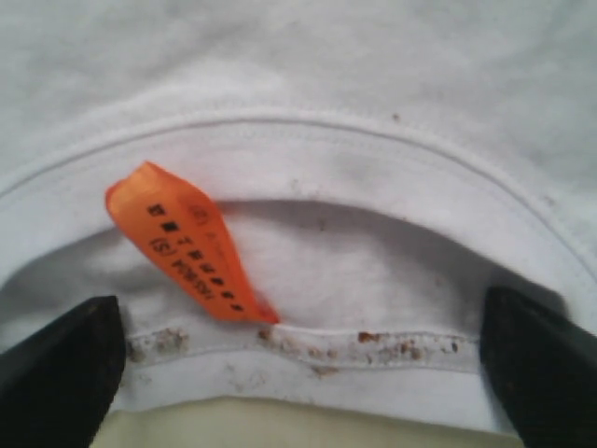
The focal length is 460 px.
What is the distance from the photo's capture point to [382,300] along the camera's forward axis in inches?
5.11

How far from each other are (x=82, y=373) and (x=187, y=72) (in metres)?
0.07

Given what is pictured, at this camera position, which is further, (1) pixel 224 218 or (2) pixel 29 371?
(1) pixel 224 218

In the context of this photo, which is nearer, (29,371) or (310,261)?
(29,371)

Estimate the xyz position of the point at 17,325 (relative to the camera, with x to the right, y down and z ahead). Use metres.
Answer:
(-0.076, 0.033, 0.127)

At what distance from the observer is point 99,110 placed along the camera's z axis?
112 mm

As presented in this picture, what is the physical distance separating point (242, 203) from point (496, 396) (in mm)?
85

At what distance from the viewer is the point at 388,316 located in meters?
0.13

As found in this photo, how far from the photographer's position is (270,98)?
10.9cm

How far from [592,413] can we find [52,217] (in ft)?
0.39

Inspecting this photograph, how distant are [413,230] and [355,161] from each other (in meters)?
0.03

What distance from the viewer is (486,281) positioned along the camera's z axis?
125 millimetres

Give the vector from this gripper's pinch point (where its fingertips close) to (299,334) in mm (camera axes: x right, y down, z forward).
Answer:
(-1, 4, 7)

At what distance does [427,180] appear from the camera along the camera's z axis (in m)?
0.12

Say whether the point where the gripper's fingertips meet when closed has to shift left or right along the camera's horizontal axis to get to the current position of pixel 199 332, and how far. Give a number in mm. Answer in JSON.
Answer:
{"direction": "left", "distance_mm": 29}

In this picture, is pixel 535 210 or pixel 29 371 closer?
pixel 29 371

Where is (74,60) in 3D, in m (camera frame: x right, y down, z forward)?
(-0.052, -0.033, 0.108)

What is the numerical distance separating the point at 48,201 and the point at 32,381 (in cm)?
4.7

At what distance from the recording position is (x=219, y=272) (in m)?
0.11

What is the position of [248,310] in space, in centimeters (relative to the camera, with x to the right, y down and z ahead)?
(-1.2, 2.8, 11.8)

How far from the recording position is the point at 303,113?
0.360ft

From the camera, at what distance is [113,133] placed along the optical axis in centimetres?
11.2

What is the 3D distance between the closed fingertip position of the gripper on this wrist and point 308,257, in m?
0.02

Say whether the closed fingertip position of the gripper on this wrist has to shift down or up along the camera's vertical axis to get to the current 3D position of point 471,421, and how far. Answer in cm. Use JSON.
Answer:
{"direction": "down", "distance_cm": 2.6}

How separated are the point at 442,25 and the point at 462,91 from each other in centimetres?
1.5
